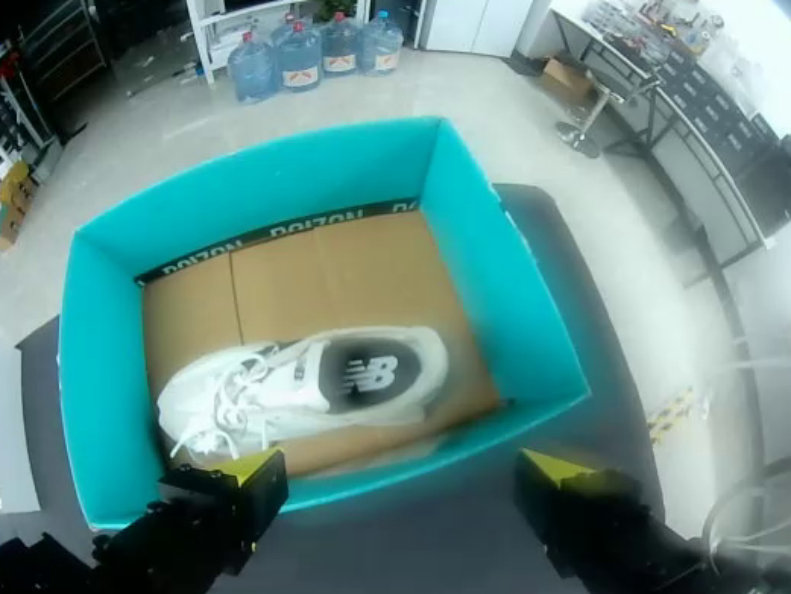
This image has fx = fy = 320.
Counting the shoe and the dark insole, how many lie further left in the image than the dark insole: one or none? One
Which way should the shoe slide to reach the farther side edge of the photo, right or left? Right
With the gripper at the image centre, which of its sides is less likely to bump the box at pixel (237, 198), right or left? Right
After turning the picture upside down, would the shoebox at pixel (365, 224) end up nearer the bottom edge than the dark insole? Yes
